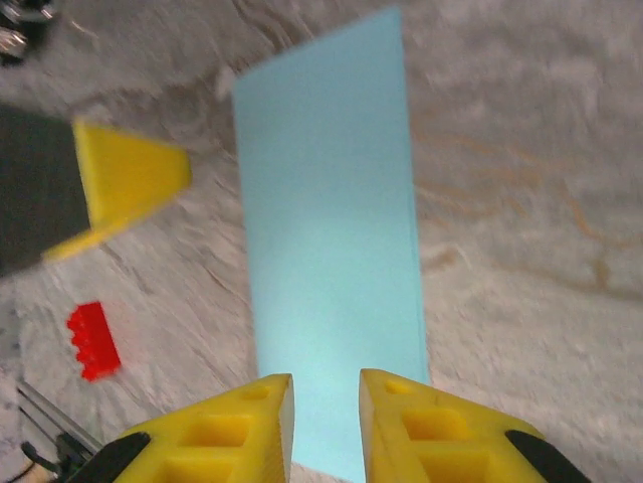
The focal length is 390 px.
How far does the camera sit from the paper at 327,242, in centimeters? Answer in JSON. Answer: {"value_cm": 17.9}
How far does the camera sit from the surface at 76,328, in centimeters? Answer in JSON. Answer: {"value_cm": 34.5}
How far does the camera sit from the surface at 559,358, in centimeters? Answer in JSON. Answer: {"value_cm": 12.2}
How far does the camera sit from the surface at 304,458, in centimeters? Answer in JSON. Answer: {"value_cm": 20.1}
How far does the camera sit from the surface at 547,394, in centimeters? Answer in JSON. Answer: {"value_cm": 12.5}
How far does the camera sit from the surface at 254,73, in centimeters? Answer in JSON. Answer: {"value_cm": 19.9}
